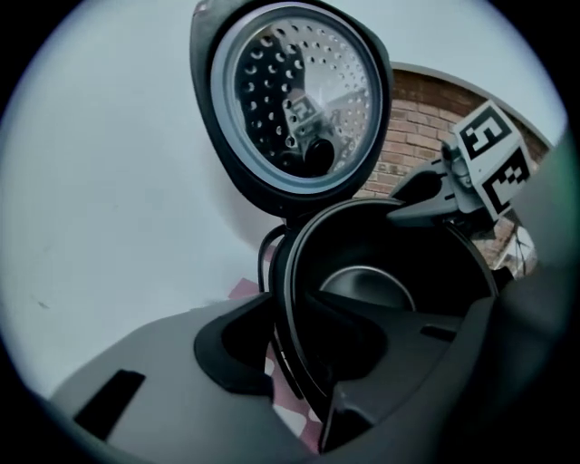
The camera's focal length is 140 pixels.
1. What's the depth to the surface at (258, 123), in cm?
11.1 centimetres.
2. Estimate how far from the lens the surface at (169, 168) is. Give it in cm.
14.5 centimetres.
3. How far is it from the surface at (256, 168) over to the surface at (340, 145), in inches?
4.9 inches.
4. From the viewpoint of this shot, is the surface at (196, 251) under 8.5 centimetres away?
No.
